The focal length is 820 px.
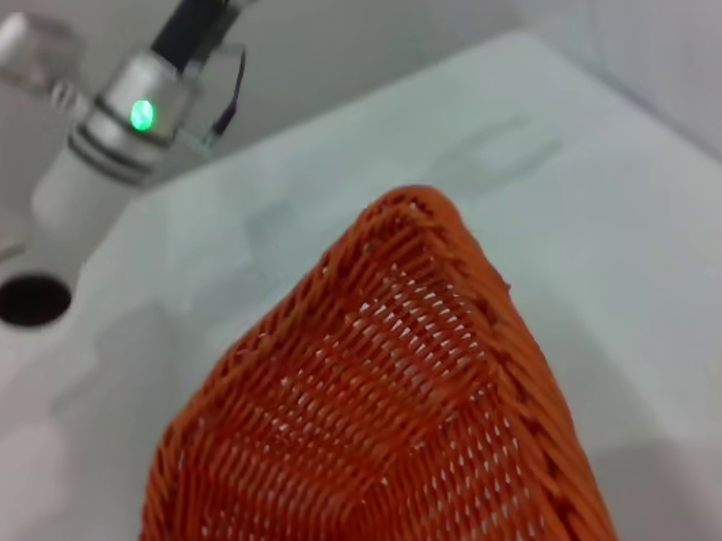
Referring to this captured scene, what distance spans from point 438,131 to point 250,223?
19.3 cm

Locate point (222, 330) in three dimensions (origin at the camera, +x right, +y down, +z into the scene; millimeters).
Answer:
(-106, 46, 635)

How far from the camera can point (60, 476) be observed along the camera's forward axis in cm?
56.4

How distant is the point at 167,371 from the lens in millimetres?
620

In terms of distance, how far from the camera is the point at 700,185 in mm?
562

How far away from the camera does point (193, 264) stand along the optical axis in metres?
0.726

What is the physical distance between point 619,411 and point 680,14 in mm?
267

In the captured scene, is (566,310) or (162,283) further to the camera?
(162,283)

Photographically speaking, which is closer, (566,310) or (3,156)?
(566,310)

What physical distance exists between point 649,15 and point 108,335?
1.590 ft

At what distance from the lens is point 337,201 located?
725mm

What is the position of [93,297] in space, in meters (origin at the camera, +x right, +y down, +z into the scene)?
(-0.235, 0.023, 0.741)

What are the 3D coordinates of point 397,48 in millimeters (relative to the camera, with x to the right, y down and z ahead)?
(39, -239, 881)

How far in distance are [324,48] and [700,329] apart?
52.4 centimetres

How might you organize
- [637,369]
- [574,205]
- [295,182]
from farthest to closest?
[295,182], [574,205], [637,369]

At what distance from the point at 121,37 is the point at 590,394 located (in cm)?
56.8

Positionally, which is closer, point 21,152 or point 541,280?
point 541,280

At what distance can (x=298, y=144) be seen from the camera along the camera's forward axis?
2.727 feet

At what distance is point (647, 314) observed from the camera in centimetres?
50.4

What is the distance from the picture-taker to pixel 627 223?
0.567 m

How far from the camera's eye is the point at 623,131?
25.53 inches

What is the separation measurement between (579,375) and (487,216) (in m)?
0.191

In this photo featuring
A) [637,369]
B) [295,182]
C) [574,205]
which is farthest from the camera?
[295,182]
